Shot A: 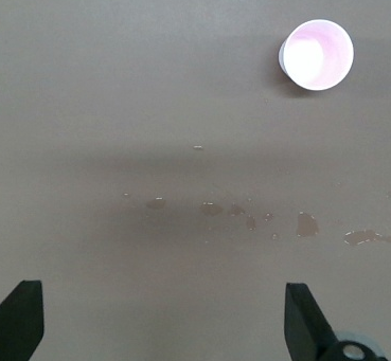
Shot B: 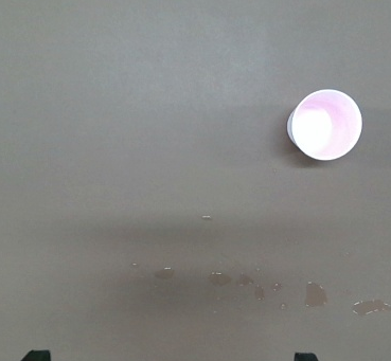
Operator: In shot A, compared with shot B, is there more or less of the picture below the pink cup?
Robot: more
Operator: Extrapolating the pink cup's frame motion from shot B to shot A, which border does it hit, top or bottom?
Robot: top
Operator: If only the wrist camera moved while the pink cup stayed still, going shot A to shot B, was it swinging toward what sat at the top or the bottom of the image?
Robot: the top
